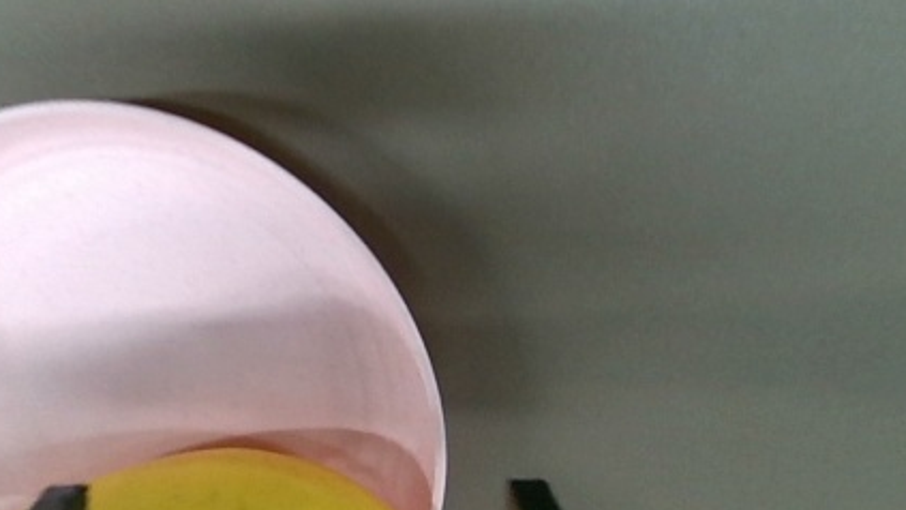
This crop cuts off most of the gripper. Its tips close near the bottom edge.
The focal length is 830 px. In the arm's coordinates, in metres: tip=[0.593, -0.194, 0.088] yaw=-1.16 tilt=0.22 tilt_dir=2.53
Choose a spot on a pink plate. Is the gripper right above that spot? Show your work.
Pink plate: at (78, 288)
Where the gripper would land: (365, 347)
Gap right in the picture ~ -0.092 m
Gap up in the picture ~ 0.012 m
Picture right, in the arm's axes = (cos(yaw), sin(yaw)) = (cos(-1.16), sin(-1.16)) = (0.399, -0.917)
Picture up, in the arm's axes = (-sin(yaw), cos(yaw)) = (0.917, 0.399)
Move = gap right * picture right + gap up * picture up = -0.092 * (0.399, -0.917) + 0.012 * (0.917, 0.399) = (-0.026, 0.089) m
Target = tip + move = (0.593, -0.194) + (-0.026, 0.089) = (0.567, -0.105) m
Length of the move = sqrt((-0.026)**2 + 0.089**2) = 0.093 m
Lined up (within 0.02 m)? 0.093 >= 0.02, so no
